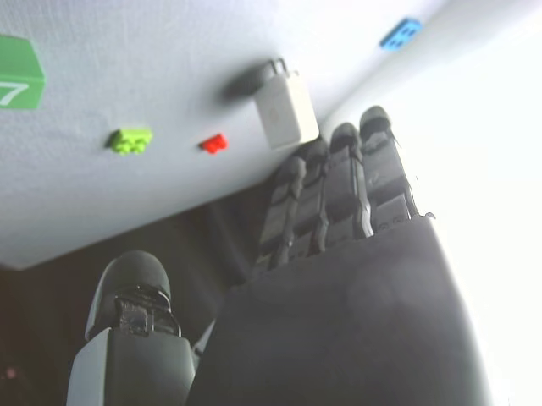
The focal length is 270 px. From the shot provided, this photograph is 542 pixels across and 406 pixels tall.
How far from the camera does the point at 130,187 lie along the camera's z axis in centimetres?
40.2

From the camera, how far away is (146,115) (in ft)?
0.858

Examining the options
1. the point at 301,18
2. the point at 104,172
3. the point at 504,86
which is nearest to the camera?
the point at 301,18

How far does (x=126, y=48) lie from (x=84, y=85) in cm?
4.1

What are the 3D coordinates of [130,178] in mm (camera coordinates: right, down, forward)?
(-212, -45, 372)

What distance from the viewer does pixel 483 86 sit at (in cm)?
51.5

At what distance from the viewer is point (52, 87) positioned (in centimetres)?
17.7

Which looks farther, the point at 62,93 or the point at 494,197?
the point at 494,197

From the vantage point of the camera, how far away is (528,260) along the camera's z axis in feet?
1.969

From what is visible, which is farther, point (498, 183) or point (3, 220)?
point (498, 183)

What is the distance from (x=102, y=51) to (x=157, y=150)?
0.172 meters

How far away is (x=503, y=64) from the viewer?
489 mm

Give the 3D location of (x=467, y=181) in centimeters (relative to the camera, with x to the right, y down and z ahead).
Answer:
(41.3, -6.7, 62.5)

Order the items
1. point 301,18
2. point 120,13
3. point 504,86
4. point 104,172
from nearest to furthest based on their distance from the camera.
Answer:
1. point 120,13
2. point 301,18
3. point 104,172
4. point 504,86

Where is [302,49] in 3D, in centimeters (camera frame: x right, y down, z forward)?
(1.7, -17.8, 30.1)

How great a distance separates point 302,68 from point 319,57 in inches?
0.97

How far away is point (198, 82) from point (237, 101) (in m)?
0.080

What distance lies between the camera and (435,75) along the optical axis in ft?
1.746

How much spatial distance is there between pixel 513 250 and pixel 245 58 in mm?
693

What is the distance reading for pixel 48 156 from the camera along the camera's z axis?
0.783ft

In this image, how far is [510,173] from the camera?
22.72 inches

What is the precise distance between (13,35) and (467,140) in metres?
0.692
